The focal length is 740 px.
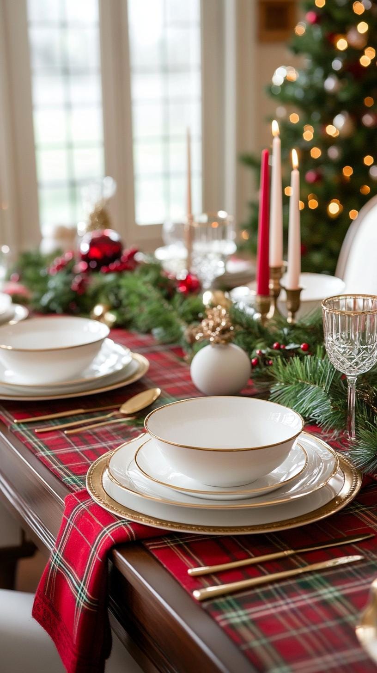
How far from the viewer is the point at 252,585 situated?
2.00 ft

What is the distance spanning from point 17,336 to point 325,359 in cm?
52

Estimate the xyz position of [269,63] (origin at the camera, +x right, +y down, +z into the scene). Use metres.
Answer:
(0.50, -1.69, 4.55)

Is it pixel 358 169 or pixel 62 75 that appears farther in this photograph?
pixel 62 75

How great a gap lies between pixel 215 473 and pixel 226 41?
13.5 feet

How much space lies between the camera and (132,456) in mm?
804

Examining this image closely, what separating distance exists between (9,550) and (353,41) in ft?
8.97

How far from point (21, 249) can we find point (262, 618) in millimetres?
3747

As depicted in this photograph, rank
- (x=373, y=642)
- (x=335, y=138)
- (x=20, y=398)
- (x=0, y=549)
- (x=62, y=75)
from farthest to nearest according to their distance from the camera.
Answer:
(x=62, y=75) → (x=335, y=138) → (x=0, y=549) → (x=20, y=398) → (x=373, y=642)

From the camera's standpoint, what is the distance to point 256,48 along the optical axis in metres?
4.48

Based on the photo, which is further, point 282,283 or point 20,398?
point 282,283

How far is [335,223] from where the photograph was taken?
3.45 m

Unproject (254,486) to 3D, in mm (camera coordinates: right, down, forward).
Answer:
(65, 146, 719)

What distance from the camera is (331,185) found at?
3318 millimetres

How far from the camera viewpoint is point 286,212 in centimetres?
343

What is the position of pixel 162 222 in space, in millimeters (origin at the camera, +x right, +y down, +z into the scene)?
(-160, -711, 4578)

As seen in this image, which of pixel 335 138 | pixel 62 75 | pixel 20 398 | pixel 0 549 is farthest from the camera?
pixel 62 75

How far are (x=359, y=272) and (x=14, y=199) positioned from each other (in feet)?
8.98

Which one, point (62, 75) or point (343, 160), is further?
point (62, 75)

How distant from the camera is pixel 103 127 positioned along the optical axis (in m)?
4.20

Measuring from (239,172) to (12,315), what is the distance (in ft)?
10.7

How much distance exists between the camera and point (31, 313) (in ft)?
5.52

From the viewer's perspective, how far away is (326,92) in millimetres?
3342
